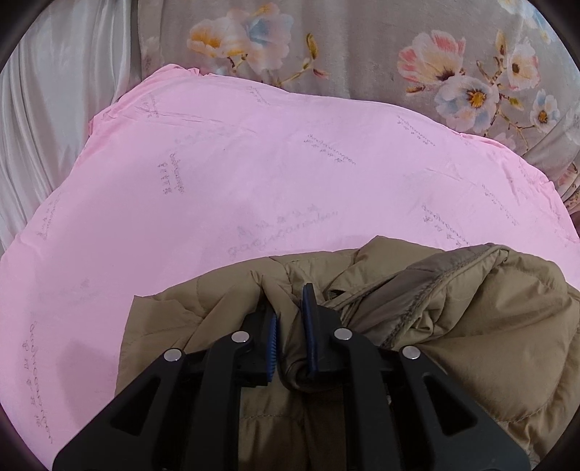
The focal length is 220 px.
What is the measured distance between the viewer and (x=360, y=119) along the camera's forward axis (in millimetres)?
391

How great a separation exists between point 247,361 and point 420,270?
0.097 metres

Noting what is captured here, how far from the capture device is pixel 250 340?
7.5cm

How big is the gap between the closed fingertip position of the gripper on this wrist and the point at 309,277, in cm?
2.4

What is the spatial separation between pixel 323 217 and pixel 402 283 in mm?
118

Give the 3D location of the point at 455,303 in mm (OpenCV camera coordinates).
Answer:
(91, 38, 94)

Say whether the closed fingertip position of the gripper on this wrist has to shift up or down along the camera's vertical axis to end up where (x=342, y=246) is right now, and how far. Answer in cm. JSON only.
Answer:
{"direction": "up", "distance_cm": 2.5}

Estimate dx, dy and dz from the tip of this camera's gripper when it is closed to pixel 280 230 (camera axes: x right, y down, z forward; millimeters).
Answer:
(-8, -39, 63)

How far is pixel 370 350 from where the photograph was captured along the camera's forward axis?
6.7cm

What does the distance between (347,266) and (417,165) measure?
0.266m

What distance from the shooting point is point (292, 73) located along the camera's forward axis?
0.450 metres

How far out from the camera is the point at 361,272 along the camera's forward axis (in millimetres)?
144

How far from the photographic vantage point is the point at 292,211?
21.4 centimetres

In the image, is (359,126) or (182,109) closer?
(182,109)

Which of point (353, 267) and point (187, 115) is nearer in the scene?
point (353, 267)

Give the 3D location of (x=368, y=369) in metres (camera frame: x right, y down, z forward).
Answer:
(0.025, 0.042, 0.058)

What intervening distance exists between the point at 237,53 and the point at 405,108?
45.4cm

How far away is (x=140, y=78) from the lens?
372mm

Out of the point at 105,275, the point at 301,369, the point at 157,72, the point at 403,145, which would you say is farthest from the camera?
the point at 157,72

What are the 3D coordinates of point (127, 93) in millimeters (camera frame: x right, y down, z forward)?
(-379, -331, 336)

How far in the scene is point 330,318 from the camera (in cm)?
9.1

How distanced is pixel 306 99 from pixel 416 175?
30.2 cm

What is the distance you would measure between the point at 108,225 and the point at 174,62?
555 mm

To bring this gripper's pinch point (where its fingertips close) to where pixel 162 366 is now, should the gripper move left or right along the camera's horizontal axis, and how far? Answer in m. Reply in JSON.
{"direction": "left", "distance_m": 0.043}

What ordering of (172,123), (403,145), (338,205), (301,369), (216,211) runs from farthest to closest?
(403,145)
(172,123)
(338,205)
(216,211)
(301,369)

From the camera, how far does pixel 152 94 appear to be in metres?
0.320

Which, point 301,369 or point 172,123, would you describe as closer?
point 301,369
